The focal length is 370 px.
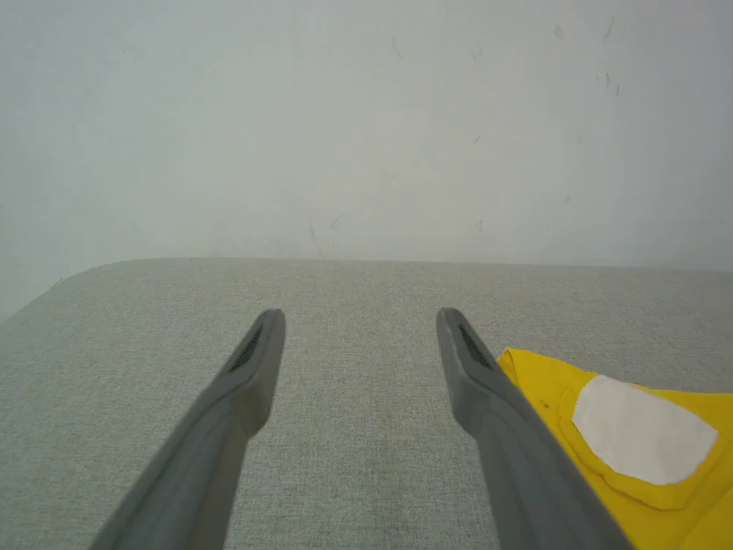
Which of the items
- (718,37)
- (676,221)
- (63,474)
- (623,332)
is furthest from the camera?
(676,221)

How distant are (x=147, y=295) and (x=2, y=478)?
0.203m

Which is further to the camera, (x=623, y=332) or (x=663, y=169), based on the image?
(x=663, y=169)

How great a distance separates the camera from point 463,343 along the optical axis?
0.092 meters

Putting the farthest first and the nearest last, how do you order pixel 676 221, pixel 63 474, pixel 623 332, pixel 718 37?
pixel 676 221 > pixel 718 37 > pixel 623 332 > pixel 63 474

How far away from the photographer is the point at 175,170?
57.0 centimetres

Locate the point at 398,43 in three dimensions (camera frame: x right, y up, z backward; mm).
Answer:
(41, 294, -481)

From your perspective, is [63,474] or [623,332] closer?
[63,474]

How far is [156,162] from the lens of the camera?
1.852ft

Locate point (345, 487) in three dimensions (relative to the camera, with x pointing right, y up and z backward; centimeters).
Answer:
(-1.1, -11.2, -19.1)

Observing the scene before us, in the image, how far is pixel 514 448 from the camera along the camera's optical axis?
65 mm

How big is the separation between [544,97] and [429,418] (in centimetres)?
47.6

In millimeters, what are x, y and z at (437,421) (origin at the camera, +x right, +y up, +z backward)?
(43, -91, -226)

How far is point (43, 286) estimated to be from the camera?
68.4 centimetres

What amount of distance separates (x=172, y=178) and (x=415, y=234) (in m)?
0.384

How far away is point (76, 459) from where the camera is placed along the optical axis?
0.210 metres

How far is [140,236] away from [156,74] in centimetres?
25.4

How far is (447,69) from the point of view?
19.41 inches

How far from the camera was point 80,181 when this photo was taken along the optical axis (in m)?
0.583

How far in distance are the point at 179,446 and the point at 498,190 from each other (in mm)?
576

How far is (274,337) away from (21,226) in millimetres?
774

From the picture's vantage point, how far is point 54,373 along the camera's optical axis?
0.278 metres

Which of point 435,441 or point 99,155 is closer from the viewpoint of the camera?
point 435,441
